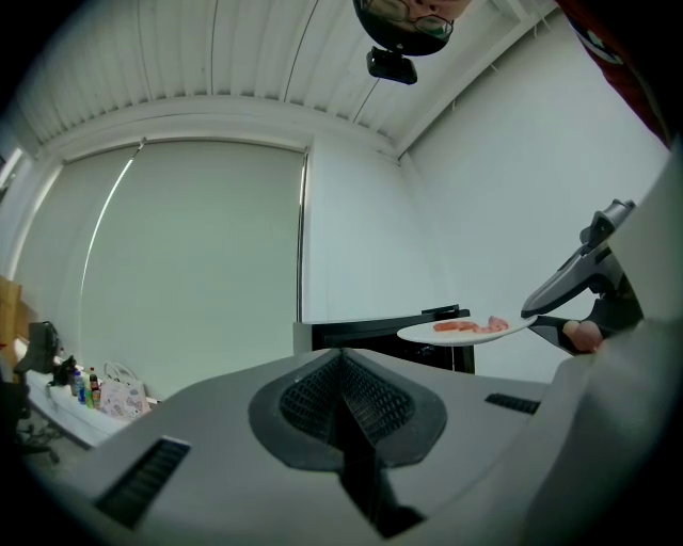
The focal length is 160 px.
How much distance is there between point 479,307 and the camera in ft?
2.996

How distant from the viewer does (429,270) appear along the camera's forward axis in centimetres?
131.2

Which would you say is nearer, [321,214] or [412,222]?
[321,214]

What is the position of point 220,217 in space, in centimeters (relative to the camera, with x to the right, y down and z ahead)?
(-83.5, -36.6, 95.0)

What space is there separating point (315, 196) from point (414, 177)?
3.850 feet

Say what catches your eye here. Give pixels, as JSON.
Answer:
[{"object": "plate", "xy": [464, 333]}]

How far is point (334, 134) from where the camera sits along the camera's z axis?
133.1 cm

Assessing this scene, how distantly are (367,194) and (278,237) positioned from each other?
78.6cm

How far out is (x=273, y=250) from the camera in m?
1.063

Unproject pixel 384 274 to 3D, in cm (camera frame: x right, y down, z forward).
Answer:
(30.9, 3.8, 107.9)

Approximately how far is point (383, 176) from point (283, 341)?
1.666 metres

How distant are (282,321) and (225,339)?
0.387m

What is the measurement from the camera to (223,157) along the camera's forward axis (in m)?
1.035

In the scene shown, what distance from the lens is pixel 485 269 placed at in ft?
2.956

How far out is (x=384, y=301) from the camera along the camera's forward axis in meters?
1.019

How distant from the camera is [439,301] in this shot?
1210 millimetres

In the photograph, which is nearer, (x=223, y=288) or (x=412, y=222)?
(x=223, y=288)
